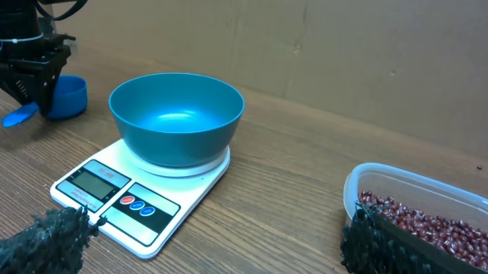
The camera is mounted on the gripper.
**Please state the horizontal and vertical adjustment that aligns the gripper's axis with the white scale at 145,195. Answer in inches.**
3.4 to the left / 5.1 down

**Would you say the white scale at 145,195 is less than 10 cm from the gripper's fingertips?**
No

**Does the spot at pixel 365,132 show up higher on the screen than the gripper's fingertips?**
Yes

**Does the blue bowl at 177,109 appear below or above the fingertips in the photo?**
Above

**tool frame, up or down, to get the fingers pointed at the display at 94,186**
down

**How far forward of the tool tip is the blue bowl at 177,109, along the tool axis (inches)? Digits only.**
12.6

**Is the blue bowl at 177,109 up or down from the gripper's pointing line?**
down

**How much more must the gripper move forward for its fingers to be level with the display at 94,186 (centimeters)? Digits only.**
18.0

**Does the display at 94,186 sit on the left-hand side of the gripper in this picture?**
Yes

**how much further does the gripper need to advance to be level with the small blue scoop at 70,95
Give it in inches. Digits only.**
13.4

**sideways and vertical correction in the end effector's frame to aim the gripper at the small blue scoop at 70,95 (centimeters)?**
24.6 to the left / 6.9 down

